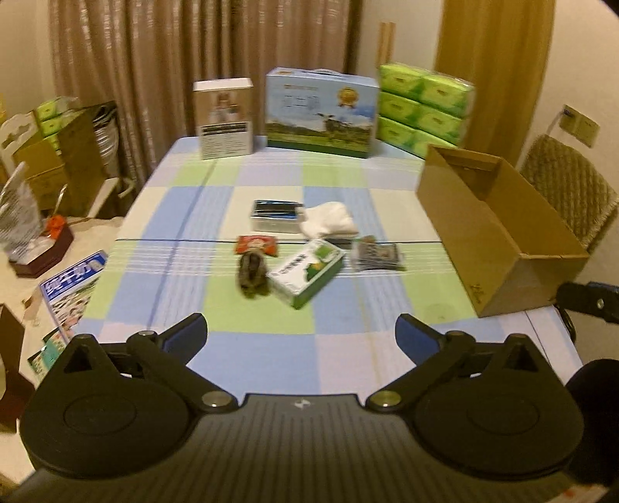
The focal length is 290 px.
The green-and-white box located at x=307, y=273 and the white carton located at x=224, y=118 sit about 44.1 centimeters from each other.
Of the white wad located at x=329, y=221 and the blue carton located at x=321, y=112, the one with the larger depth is the blue carton.
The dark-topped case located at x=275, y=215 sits 47.1 centimeters from the camera.
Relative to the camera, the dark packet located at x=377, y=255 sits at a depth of 43.5 centimeters.
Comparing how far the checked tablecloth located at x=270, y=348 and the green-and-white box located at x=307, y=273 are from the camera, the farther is the green-and-white box.
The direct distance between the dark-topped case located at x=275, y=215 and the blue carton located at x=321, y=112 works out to 34.2 centimeters.
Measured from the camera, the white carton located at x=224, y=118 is 60.8 centimeters away.
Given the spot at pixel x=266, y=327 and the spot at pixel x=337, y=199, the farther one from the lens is the spot at pixel x=337, y=199.
